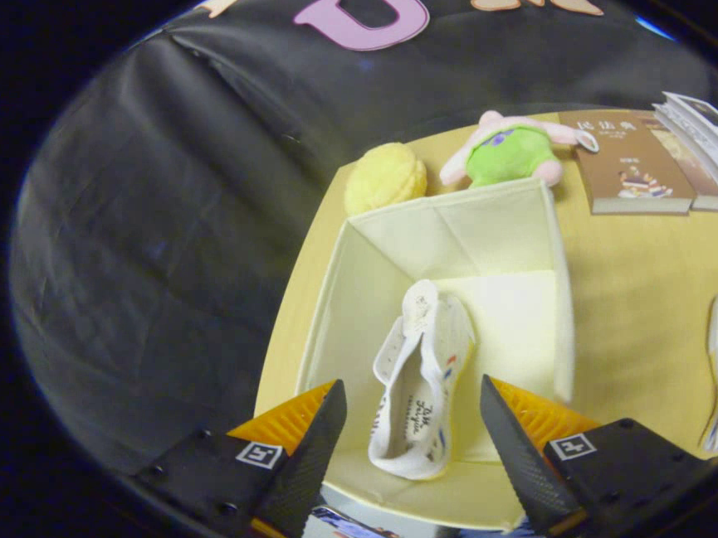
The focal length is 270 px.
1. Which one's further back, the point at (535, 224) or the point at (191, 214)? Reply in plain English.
The point at (191, 214), I'd say.
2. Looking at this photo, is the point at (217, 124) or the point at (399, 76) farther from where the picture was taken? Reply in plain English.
That's the point at (217, 124).
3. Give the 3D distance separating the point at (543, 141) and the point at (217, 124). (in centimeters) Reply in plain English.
Around 89.1 centimeters, point to point.
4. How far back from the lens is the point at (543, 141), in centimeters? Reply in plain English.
The depth is 27.0 centimeters.
